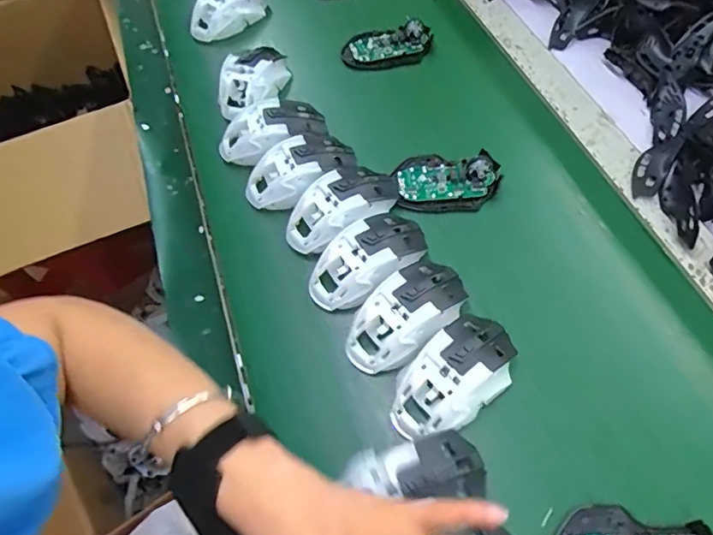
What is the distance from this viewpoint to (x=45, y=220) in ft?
2.981

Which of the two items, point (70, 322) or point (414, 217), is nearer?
point (70, 322)

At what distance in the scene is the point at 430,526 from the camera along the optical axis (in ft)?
0.928

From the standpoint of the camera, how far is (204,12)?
0.706m

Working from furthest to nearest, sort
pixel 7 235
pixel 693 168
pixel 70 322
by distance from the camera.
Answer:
pixel 7 235, pixel 693 168, pixel 70 322

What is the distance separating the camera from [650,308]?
1.365ft

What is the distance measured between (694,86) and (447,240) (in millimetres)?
370

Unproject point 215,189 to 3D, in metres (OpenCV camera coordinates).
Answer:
(-0.150, -0.084, 0.556)

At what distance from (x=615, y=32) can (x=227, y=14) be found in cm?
50.5

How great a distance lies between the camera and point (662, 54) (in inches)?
21.78

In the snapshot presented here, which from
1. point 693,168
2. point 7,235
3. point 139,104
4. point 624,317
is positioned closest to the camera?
point 624,317

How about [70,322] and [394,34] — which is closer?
[70,322]

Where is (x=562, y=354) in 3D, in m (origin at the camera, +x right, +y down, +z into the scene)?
(0.182, 0.077, 0.418)

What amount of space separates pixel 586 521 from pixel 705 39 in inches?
21.53

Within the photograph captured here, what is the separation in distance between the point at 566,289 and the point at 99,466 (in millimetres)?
753

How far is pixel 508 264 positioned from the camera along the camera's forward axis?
46.4 cm

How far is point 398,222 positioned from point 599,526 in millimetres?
298

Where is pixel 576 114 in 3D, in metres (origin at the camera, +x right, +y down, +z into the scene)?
(0.258, -0.179, 0.555)

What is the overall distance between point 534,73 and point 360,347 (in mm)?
413

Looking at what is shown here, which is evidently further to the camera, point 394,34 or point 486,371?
point 394,34

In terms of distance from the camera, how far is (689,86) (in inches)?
21.44

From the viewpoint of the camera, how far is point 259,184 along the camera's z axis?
0.528 m

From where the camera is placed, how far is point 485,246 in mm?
473
